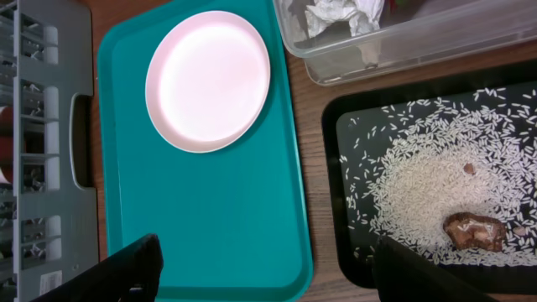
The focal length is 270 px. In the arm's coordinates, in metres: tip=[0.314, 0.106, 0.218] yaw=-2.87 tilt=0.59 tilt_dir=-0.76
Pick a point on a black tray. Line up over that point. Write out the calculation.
Black tray: pixel (508, 279)
Spot straight below the gripper: (331, 193)
Error right in the picture ~ 0.157 m
Error up in the picture ~ -0.072 m
Picture right, in the arm's axes = (cos(yaw), sin(yaw)) = (cos(-2.87), sin(-2.87)) = (-0.963, -0.268)
Picture up, in the arm's axes = (-sin(yaw), cos(yaw)) = (0.268, -0.963)
Move = error right * picture right + error up * picture up = 0.157 * (-0.963, -0.268) + (-0.072) * (0.268, -0.963) = (-0.170, 0.027) m
New position = tip + move = (0.314, 0.106) + (-0.170, 0.027) = (0.144, 0.133) m
Length of the move = sqrt((-0.170)**2 + 0.027**2) = 0.172 m
Lined up already (within 0.02 m)? 0.172 >= 0.02, so no
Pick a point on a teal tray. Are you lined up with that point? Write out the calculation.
Teal tray: pixel (216, 200)
Spot straight below the gripper: (331, 193)
Error right in the picture ~ -0.147 m
Error up in the picture ~ -0.015 m
Picture right, in the arm's axes = (cos(yaw), sin(yaw)) = (cos(-2.87), sin(-2.87)) = (-0.963, -0.268)
Picture up, in the arm's axes = (-sin(yaw), cos(yaw)) = (0.268, -0.963)
Move = error right * picture right + error up * picture up = -0.147 * (-0.963, -0.268) + (-0.015) * (0.268, -0.963) = (0.138, 0.054) m
New position = tip + move = (0.314, 0.106) + (0.138, 0.054) = (0.452, 0.160) m
Length of the move = sqrt(0.138**2 + 0.054**2) = 0.148 m
Lined up (within 0.02 m)? 0.148 >= 0.02, so no
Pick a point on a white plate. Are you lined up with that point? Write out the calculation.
White plate: pixel (207, 80)
Spot straight below the gripper: (331, 193)
Error right in the picture ~ -0.163 m
Error up in the picture ~ 0.146 m
Picture right, in the arm's axes = (cos(yaw), sin(yaw)) = (cos(-2.87), sin(-2.87)) = (-0.963, -0.268)
Picture up, in the arm's axes = (-sin(yaw), cos(yaw)) = (0.268, -0.963)
Move = error right * picture right + error up * picture up = -0.163 * (-0.963, -0.268) + 0.146 * (0.268, -0.963) = (0.196, -0.097) m
New position = tip + move = (0.314, 0.106) + (0.196, -0.097) = (0.510, 0.009) m
Length of the move = sqrt(0.196**2 + (-0.097)**2) = 0.219 m
Lined up (within 0.02 m)? 0.219 >= 0.02, so no
